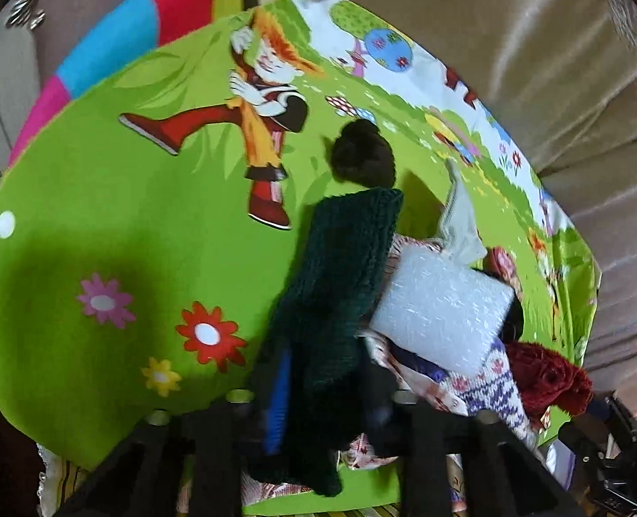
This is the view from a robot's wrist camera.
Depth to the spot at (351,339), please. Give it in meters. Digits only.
0.110
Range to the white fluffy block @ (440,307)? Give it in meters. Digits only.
0.117
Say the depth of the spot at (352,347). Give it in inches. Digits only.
4.2
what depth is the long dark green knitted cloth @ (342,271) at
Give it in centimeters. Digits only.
13.1
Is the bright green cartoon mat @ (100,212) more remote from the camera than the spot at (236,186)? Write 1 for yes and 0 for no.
0
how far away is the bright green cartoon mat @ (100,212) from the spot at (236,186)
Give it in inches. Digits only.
3.3
